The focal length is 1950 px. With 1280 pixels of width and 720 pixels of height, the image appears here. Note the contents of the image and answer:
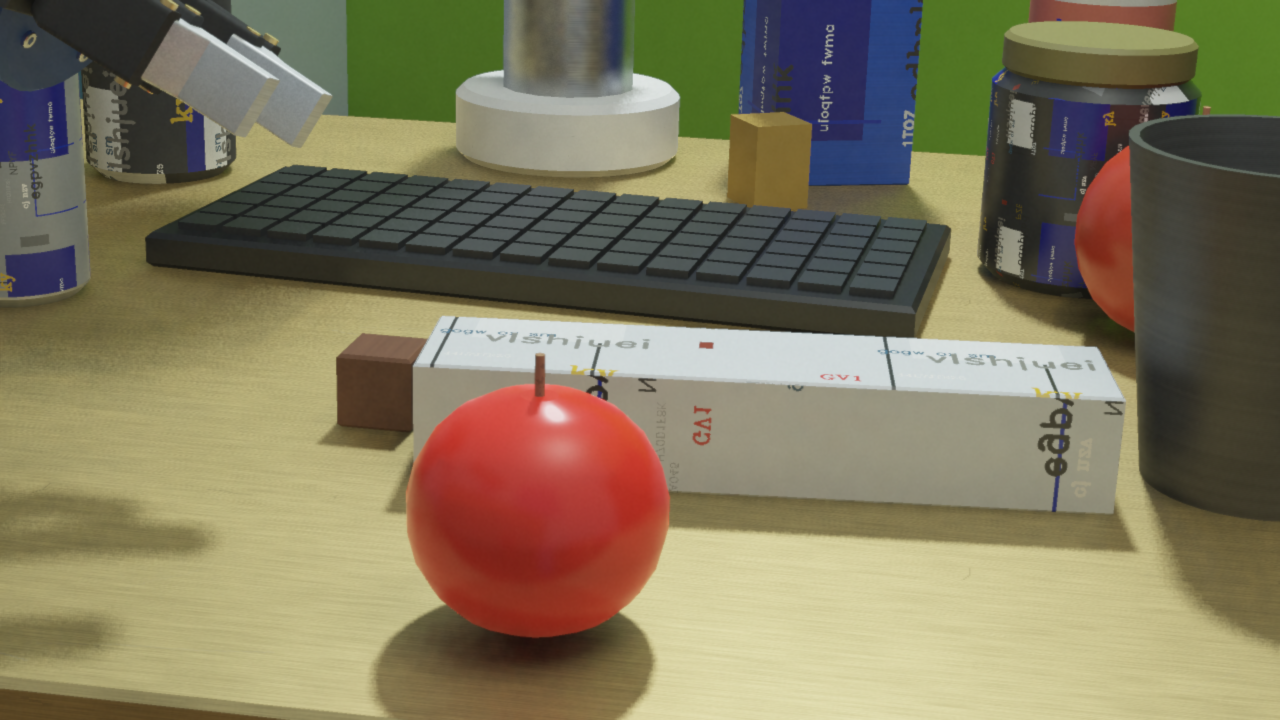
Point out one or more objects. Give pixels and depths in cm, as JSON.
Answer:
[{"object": "box", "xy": [816, 409], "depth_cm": 54.6}]

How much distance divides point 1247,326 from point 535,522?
8.47 inches

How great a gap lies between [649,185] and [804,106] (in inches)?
3.23

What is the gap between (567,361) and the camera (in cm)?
55.6

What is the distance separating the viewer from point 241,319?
703mm

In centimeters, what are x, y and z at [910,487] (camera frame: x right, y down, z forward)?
(7.7, 3.6, 55.2)

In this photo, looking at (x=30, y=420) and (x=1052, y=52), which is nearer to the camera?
(x=30, y=420)

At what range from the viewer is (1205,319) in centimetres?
53.6

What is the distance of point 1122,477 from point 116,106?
509 mm

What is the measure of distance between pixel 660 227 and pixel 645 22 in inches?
135.76

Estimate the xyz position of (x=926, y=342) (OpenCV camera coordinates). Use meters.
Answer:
(0.086, -0.005, 0.584)

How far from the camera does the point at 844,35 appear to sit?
91.3cm

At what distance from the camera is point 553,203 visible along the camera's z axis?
32.02 inches

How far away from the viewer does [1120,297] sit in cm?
68.8

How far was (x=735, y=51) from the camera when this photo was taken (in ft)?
13.132

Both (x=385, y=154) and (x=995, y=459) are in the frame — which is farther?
(x=385, y=154)

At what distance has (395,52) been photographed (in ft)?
15.648

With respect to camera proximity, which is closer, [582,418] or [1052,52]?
[582,418]
